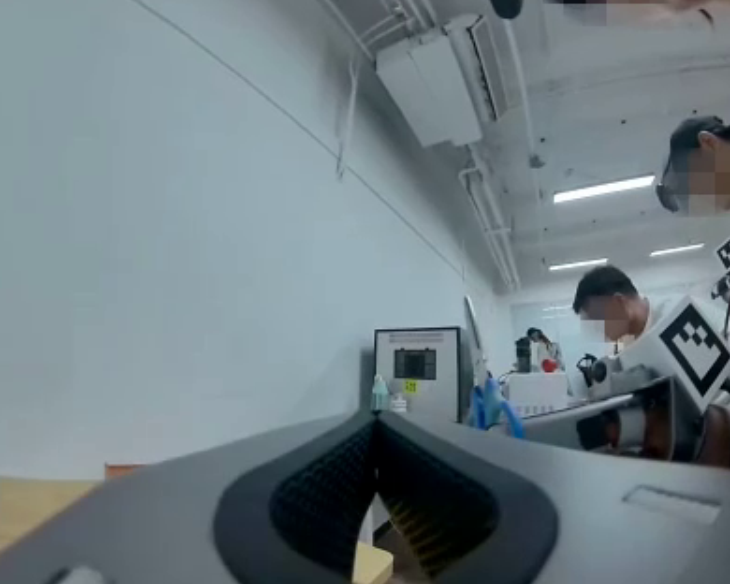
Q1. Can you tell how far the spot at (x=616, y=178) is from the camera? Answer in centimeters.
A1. approx. 330.2 centimeters

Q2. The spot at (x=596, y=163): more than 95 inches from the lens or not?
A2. yep

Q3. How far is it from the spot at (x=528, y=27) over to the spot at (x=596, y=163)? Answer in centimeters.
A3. approx. 251.5 centimeters

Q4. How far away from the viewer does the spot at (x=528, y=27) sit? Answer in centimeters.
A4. approx. 155.5 centimeters

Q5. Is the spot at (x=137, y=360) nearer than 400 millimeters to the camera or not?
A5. nope

